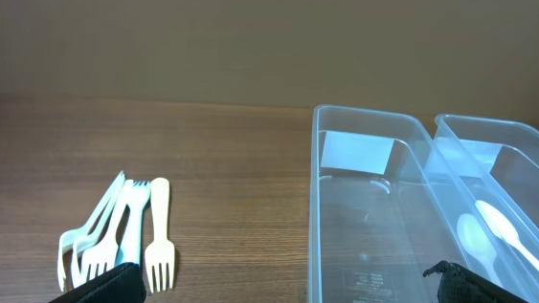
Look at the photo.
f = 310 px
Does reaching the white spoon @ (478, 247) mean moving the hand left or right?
right

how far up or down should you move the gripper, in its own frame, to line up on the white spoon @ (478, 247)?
down: 12.0 cm

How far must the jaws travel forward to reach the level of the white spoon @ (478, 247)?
15.5 cm

